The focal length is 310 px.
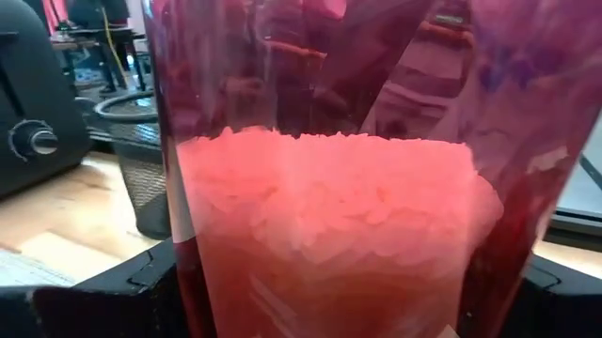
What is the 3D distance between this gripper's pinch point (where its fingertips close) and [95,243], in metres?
0.225

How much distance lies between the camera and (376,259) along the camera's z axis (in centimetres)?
6.4

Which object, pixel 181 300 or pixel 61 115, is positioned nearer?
pixel 181 300

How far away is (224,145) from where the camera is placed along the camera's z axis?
0.062 metres

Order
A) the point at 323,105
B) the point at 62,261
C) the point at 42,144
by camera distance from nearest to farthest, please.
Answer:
the point at 323,105 → the point at 62,261 → the point at 42,144

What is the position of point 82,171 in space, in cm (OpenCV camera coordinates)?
(-26.9, 0.1, 37.7)

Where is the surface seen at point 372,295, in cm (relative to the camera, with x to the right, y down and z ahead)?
(1.6, 2.7, 6.6)

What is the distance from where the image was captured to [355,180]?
60mm

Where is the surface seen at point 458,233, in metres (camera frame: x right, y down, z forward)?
(0.033, 0.013, 0.062)

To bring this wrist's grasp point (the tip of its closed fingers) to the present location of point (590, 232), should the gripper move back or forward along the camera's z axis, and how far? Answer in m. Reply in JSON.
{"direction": "forward", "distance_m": 0.111}

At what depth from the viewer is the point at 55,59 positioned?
32.4 centimetres

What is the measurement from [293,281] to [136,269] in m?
0.034

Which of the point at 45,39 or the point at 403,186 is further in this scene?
the point at 45,39

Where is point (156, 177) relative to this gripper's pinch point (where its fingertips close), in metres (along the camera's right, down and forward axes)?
(-0.115, -0.013, 0.115)

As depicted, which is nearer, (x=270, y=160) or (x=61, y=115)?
(x=270, y=160)

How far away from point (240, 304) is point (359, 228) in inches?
1.28

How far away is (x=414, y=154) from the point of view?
0.197 ft

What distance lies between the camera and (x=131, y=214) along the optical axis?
28.4cm

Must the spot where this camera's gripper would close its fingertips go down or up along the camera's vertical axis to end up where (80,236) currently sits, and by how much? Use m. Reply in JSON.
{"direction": "down", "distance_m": 0.037}

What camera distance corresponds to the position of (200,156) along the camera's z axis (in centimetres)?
6.3

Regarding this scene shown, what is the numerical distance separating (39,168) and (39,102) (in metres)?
0.066

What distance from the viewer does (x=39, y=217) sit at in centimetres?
28.3

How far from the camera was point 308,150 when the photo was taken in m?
0.060

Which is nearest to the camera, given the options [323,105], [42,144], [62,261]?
[323,105]

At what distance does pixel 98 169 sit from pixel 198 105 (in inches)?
15.57

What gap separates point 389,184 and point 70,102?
0.399 m
